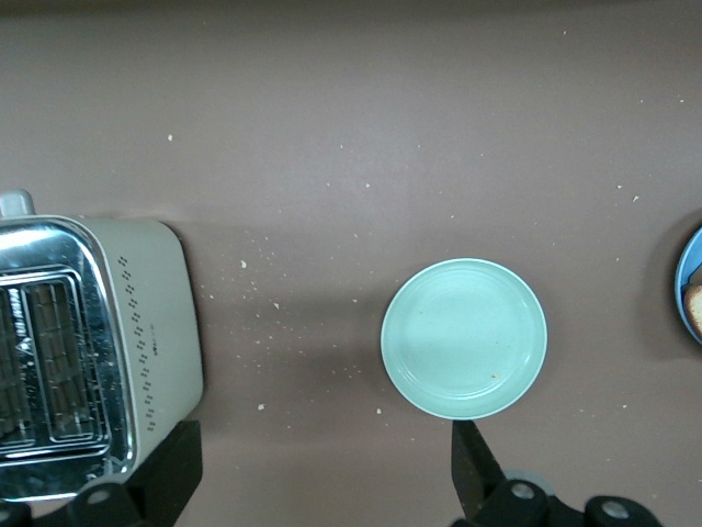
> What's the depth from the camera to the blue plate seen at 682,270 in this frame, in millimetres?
501 mm
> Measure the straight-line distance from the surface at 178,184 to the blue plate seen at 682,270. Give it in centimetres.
61.6 cm
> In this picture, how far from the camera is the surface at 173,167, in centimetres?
51.8 cm
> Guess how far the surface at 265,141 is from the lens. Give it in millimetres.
513 mm
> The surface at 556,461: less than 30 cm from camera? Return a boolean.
false
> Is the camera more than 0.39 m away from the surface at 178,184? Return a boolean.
true
